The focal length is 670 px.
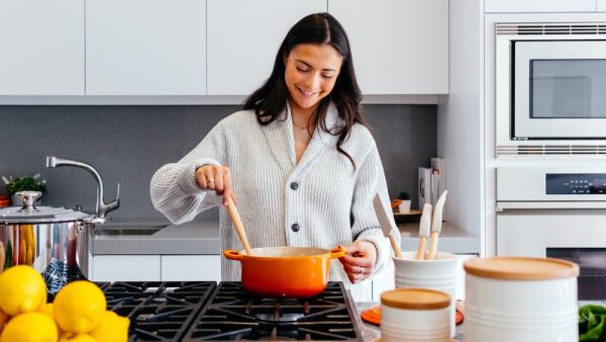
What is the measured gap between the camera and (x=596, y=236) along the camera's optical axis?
92.9 inches

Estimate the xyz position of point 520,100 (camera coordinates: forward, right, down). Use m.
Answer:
(2.36, 0.77, -0.25)

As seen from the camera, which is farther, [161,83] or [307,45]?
[161,83]

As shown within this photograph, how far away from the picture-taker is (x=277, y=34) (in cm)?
271

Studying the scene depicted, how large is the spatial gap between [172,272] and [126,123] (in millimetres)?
959

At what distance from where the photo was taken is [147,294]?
4.03ft

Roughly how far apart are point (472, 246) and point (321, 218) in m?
0.94

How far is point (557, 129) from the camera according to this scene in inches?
92.9

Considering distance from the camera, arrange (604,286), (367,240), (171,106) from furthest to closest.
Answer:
(171,106), (604,286), (367,240)

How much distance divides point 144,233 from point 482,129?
1.41 meters

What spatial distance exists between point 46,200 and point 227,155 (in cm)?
166

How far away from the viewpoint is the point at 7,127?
3064 millimetres

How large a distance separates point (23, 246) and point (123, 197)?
1843 millimetres

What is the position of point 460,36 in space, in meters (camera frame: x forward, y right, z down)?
(2.57, 0.61, -0.52)

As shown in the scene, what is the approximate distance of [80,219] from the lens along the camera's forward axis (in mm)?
1311

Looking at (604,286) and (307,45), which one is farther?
(604,286)

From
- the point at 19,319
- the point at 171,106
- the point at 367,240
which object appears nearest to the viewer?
the point at 19,319

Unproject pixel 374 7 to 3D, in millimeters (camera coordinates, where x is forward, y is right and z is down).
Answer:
(2721, 291, -667)

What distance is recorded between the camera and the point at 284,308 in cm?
109

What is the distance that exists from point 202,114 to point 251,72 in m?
0.47

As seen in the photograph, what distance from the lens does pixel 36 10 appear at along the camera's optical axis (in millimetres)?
2693

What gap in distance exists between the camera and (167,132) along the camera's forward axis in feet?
10.1

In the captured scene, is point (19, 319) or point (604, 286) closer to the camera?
point (19, 319)
